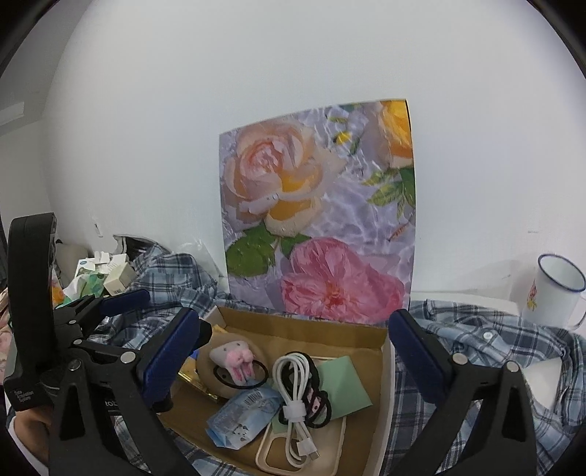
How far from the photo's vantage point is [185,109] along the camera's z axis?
35.5 centimetres

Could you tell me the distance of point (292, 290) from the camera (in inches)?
12.99

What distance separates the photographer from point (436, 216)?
0.910ft

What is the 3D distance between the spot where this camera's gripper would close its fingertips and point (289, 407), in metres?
0.110

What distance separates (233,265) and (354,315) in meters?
0.212

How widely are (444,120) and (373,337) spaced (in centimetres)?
29.6

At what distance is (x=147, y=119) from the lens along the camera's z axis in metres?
0.402

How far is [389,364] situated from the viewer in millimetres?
185

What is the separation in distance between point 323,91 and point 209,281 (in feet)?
1.288

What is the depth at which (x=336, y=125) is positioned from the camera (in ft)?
0.838

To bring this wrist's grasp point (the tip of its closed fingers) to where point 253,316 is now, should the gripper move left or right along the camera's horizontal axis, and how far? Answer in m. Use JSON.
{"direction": "left", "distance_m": 0.053}

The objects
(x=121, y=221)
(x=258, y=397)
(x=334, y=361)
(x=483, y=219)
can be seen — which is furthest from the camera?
(x=121, y=221)

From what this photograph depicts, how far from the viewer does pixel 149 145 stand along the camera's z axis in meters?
0.427

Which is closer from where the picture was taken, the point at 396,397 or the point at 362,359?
the point at 396,397

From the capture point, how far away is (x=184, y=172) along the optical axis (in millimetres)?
414

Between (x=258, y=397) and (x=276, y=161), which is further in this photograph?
(x=276, y=161)

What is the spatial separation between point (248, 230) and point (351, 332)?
8.35 inches

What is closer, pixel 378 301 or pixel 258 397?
pixel 258 397

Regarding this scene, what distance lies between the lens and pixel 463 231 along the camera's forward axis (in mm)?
267

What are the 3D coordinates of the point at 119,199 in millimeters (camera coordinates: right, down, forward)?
(-561, -149, 563)

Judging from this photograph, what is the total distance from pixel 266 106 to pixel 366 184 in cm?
19.7

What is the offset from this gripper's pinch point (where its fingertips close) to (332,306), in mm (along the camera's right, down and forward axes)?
(55, 50, 177)

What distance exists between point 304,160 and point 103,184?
2.551 ft

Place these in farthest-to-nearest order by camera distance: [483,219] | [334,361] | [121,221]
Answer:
[121,221], [483,219], [334,361]

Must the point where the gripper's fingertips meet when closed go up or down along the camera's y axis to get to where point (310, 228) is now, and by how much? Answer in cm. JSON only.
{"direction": "up", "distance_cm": 5.8}

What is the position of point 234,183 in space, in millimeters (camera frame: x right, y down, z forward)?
(-91, -97, 342)

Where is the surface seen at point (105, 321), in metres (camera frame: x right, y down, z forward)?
(-0.369, 0.151, 0.311)
